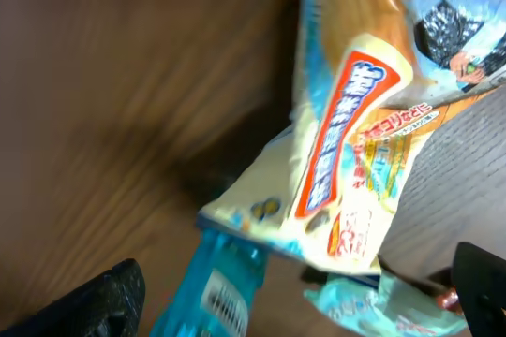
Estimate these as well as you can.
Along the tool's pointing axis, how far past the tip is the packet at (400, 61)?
It's 0.055m.

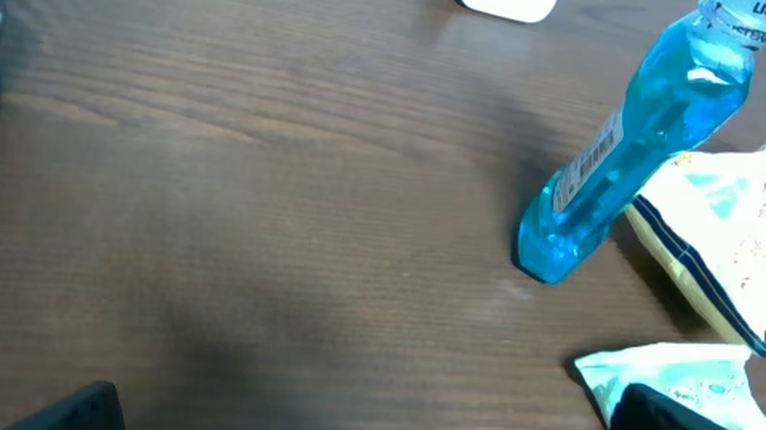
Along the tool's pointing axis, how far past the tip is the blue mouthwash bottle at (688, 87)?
It's 0.124m.

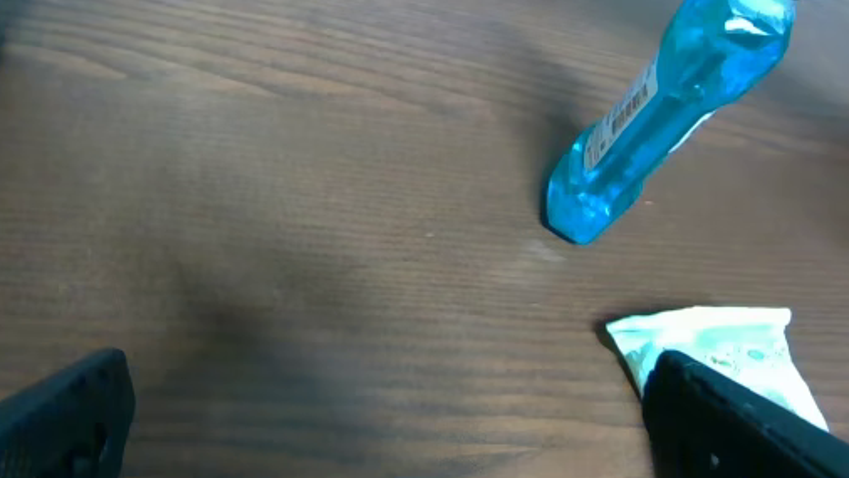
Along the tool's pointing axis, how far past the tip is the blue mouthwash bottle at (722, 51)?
It's 0.124m.

